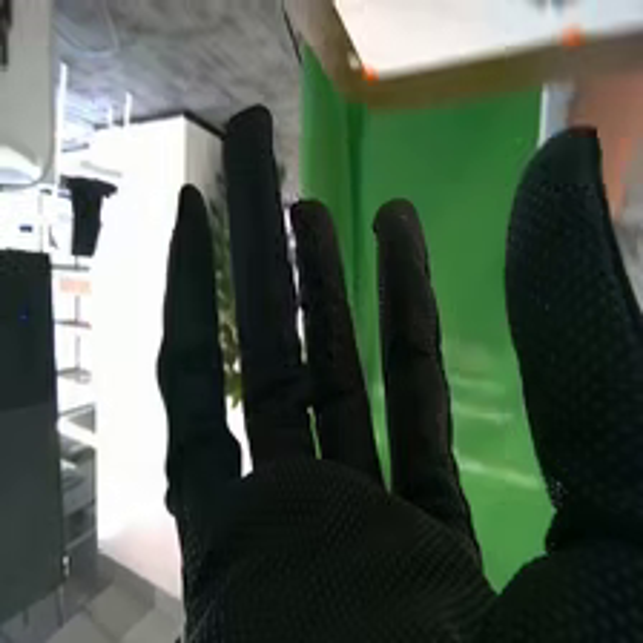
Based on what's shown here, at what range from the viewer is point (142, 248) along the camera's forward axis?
2582 millimetres

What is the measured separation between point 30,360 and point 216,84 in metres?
1.801

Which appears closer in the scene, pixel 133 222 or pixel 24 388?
pixel 24 388

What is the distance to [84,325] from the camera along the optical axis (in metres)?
2.854

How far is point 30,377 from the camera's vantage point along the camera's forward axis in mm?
544

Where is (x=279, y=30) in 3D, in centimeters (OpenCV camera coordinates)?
(-23.2, -84.5, 167.6)

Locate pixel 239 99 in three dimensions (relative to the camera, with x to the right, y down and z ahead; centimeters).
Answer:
(-58.9, -85.9, 224.1)

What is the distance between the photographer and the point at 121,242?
2630 millimetres

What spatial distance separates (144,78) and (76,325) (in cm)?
162.7

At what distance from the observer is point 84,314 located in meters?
2.843

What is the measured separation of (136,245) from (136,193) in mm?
232

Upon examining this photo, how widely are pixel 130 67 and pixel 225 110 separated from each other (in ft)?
2.061

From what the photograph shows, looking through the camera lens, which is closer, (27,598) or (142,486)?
(27,598)

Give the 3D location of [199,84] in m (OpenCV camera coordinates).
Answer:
(-0.813, -0.858, 2.095)

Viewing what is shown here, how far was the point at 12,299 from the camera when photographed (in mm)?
530

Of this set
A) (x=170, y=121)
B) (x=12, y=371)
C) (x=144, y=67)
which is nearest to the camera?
(x=12, y=371)

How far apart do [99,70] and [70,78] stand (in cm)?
25.3

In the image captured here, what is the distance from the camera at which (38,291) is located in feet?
1.830

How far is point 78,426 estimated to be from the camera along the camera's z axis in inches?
115.08

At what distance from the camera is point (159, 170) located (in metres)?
2.529

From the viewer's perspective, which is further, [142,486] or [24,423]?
[142,486]

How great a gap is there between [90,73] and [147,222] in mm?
714

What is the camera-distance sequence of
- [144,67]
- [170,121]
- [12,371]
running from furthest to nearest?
[170,121] > [144,67] > [12,371]
